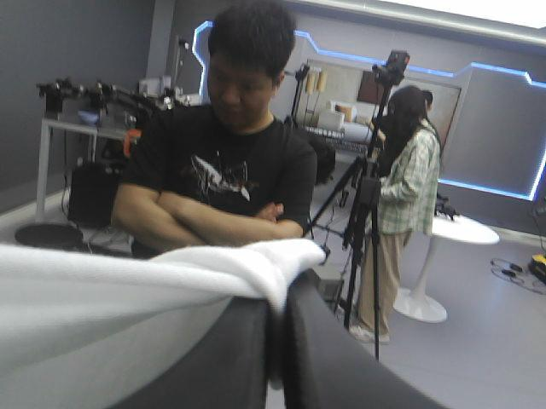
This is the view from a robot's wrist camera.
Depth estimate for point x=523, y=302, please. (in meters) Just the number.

3.58

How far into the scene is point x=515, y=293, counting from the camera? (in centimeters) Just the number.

376

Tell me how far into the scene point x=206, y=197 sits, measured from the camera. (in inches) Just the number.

38

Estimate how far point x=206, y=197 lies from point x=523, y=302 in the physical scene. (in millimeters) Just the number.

3588

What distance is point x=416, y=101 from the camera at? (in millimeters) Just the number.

2191

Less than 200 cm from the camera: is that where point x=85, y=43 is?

No.

